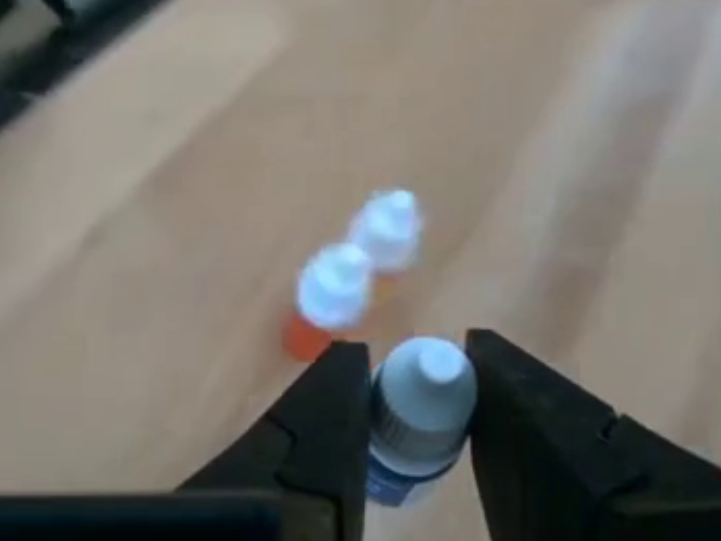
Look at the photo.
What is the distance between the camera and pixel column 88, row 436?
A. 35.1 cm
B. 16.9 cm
B
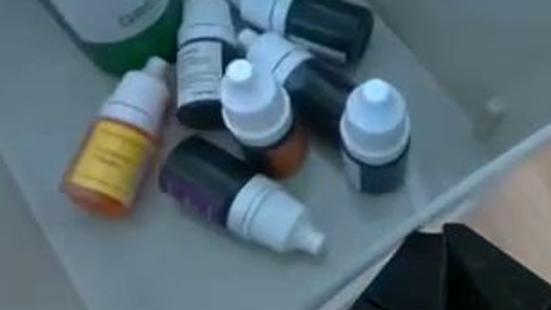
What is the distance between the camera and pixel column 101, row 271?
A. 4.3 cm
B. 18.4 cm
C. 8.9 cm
B
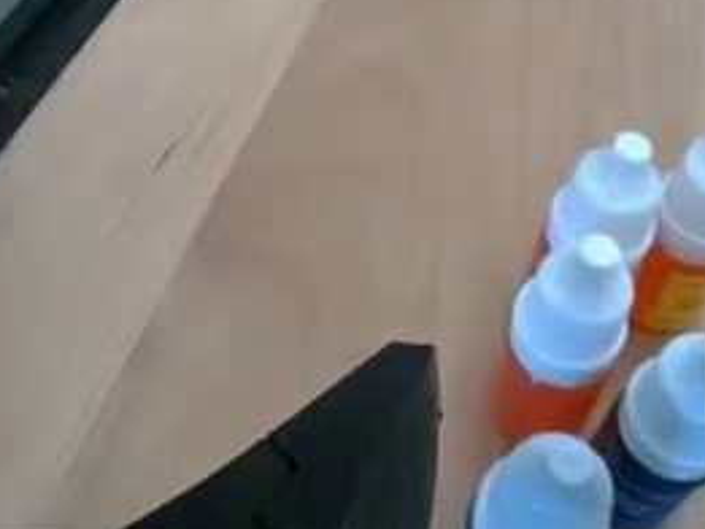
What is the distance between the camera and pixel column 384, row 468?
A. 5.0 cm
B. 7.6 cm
B
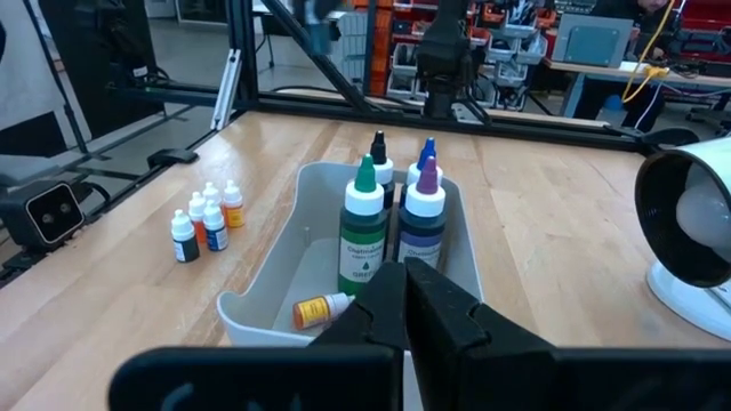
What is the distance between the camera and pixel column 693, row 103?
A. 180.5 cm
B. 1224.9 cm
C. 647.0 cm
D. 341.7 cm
D
